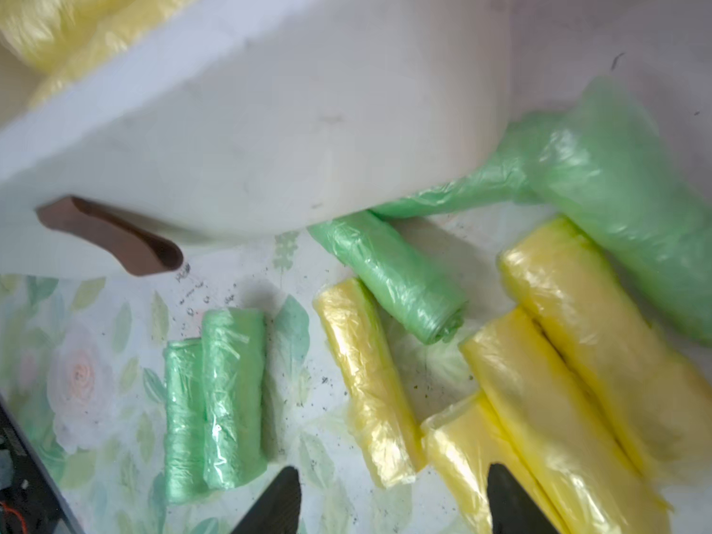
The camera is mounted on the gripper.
[request] Width across the yellow roll seen at [382, 421], please.
[reply] 1.1 inches
[request] How far away from the viewer does the brown handle sit?
[reply] 4.5 inches
